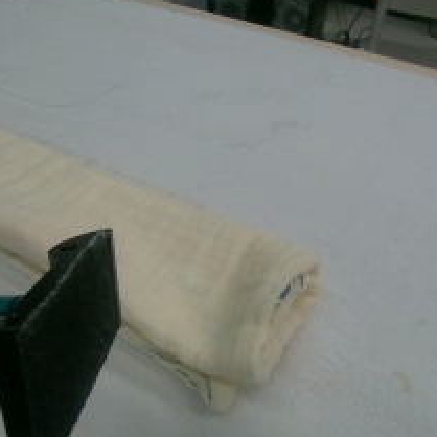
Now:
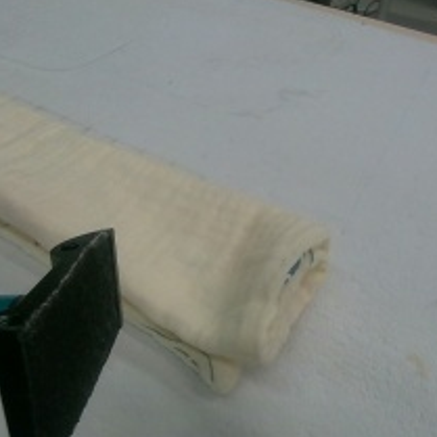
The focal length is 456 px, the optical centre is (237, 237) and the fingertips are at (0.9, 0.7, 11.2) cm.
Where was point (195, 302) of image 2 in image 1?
[194, 326]
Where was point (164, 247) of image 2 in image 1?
[164, 275]
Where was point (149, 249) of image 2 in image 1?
[150, 278]
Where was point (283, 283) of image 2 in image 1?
[274, 306]
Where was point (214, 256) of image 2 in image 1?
[211, 282]
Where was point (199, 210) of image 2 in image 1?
[197, 238]
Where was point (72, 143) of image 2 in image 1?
[77, 176]
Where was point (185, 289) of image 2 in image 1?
[184, 314]
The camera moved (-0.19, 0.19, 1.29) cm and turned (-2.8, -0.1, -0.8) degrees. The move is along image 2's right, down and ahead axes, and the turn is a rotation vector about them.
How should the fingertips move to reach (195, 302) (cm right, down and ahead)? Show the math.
In image 1: (194, 326)
Lens distortion: small
Corrected for the turn = (194, 326) rotated by (2.8, 0.1, 0.8) degrees = (194, 302)
Parallax in x = 194 - 195 = -1 px, too small to triangulate
Estimated depth ≈ 16.5 cm
Right of the camera = (x - centre x) × depth / focal length = (195 - 237) × 16.5 / 456 = -1.5 cm
Down from the camera = (y - centre y) × depth / focal length = (302 - 237) × 16.5 / 456 = 2.4 cm
From the fingertips = (right, down, depth) - fingertips = (-1.5, 2.4, 16.5) - (0.9, 0.7, 11.2) = (-2.4, 1.7, 5.3) cm
Is that point where the fingertips would close? no
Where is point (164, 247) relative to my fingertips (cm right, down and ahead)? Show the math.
In image 1: (164, 275)
Lens distortion: small
Corrected for the turn = (164, 275) rotated by (2.8, 0.1, 0.8) degrees = (165, 252)
Parallax in y = 252 - 247 = 5 px, too small to triangulate
Estimated depth ≈ 18.1 cm
Right of the camera = (x - centre x) × depth / focal length = (164 - 237) × 18.1 / 456 = -2.9 cm
Down from the camera = (y - centre y) × depth / focal length = (247 - 237) × 18.1 / 456 = 0.4 cm
From the fingertips = (right, down, depth) - fingertips = (-2.9, 0.4, 18.1) - (0.9, 0.7, 11.2) = (-3.8, -0.3, 6.9) cm
Is that point where the fingertips would close? no
